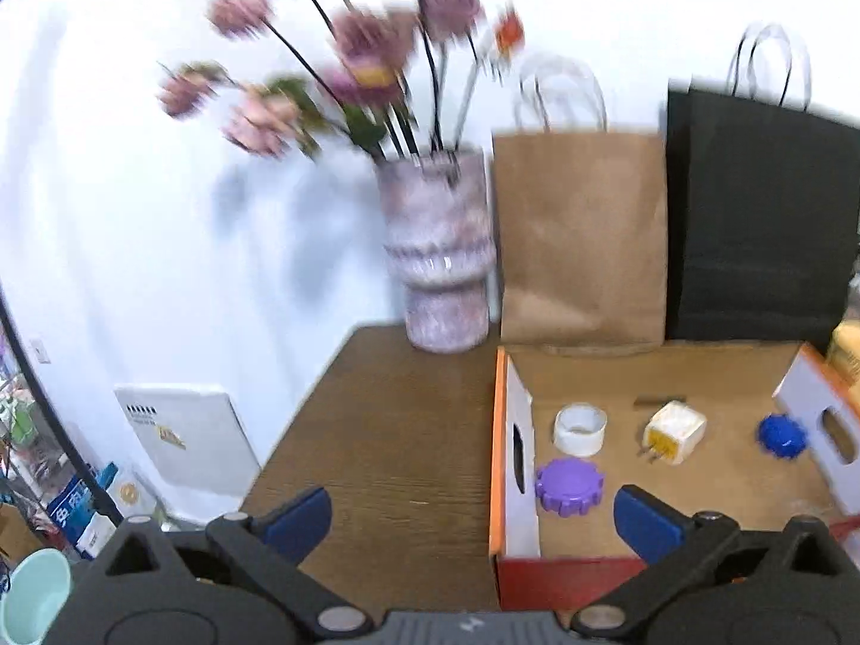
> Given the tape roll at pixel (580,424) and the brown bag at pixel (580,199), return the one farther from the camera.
The brown bag sits farther back.
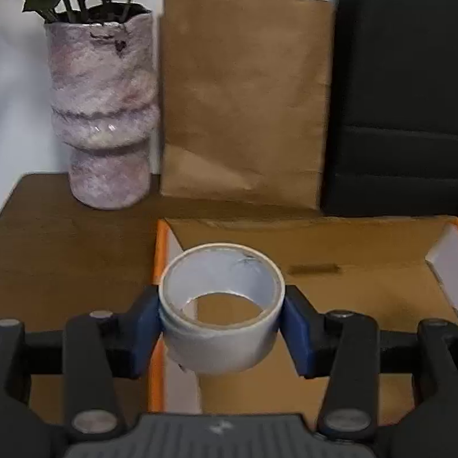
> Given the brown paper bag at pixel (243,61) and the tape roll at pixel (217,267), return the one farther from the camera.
The brown paper bag sits farther back.
